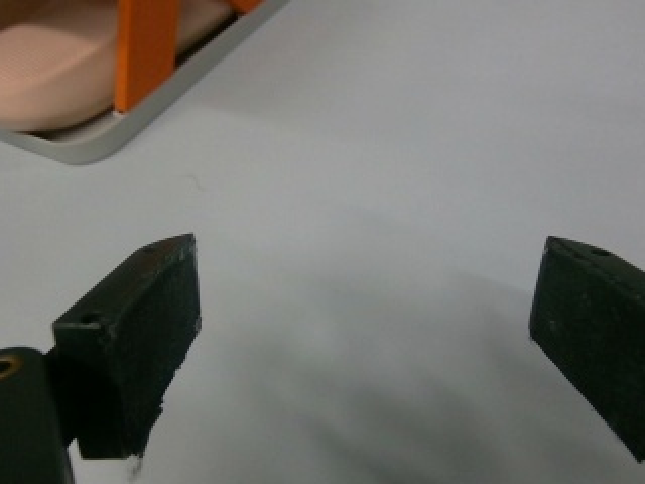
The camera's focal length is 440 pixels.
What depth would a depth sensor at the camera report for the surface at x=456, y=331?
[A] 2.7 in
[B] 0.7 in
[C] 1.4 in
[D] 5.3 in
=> D
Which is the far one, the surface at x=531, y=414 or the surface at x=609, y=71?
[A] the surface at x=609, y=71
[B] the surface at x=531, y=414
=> A
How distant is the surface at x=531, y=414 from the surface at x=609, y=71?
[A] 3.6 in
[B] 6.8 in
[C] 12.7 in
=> B
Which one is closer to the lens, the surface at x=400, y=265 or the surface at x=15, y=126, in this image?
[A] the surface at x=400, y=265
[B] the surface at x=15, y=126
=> A
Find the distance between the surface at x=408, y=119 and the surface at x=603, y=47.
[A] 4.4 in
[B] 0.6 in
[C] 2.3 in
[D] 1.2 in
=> A
